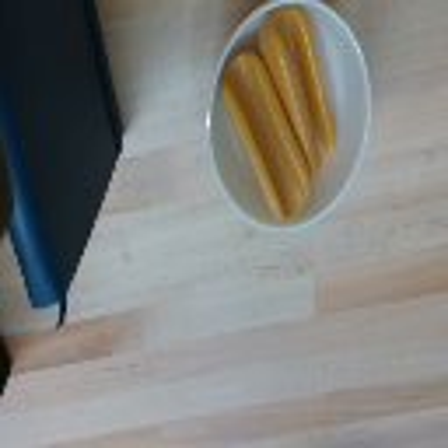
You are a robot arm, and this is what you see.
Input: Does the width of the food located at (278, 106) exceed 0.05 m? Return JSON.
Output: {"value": true}
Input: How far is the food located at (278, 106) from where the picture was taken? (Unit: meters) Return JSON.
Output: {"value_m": 0.297}
